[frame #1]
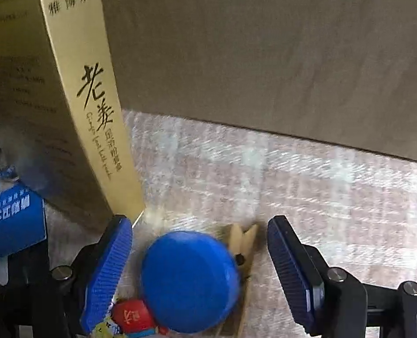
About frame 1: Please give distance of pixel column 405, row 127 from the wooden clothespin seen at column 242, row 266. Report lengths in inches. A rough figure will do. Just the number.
4
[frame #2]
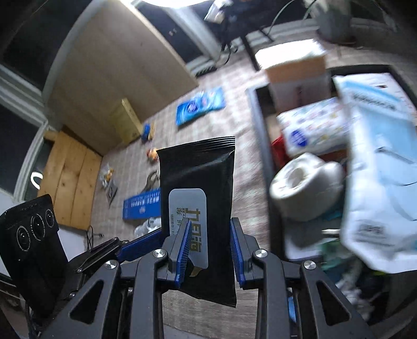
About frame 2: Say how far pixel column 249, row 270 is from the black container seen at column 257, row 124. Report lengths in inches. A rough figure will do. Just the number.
7
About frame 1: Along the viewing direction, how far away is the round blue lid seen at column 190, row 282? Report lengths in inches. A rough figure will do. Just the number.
4
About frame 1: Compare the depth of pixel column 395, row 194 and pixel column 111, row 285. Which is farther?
pixel column 395, row 194
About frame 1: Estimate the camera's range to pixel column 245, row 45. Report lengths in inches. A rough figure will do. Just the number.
4
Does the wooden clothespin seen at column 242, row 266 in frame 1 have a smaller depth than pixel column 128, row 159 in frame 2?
yes
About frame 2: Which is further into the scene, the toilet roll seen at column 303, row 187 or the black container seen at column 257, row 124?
black container
